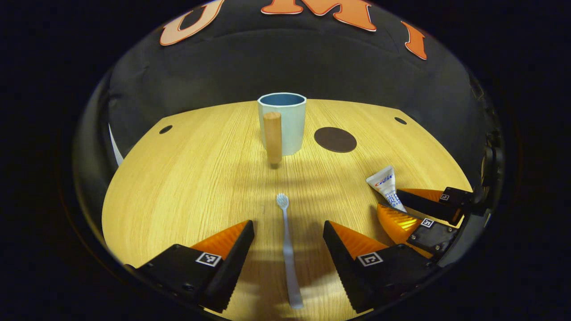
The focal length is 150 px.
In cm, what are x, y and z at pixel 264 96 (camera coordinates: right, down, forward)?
(-3.3, -12.2, 20.5)

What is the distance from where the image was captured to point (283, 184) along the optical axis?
19.9cm

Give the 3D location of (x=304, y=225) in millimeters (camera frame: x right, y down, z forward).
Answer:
(23, 85, 155)

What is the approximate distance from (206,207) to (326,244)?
0.541 ft

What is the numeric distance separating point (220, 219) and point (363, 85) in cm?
60.7

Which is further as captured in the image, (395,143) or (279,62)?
(279,62)

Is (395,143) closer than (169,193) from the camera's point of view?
No

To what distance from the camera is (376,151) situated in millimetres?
244

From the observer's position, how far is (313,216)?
16.3 cm

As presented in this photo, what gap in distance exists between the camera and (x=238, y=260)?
3.43 inches

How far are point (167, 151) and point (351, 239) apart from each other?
393mm

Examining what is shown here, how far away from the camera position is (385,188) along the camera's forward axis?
0.533 feet

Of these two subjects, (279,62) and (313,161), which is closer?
(313,161)

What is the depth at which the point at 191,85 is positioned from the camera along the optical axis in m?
0.35

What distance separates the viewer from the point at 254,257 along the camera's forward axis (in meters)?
0.12

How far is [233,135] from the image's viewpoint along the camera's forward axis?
29.0 centimetres

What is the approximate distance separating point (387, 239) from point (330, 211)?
0.10 m

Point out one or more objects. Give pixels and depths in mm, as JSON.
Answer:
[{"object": "wooden desktop", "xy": [187, 178], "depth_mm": 205}, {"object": "toothpaste tube", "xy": [386, 187], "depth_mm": 163}, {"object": "dark round coaster", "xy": [334, 139], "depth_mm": 269}, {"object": "white toothbrush", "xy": [288, 249], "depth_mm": 134}, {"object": "pale blue cup", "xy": [286, 122], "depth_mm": 191}]
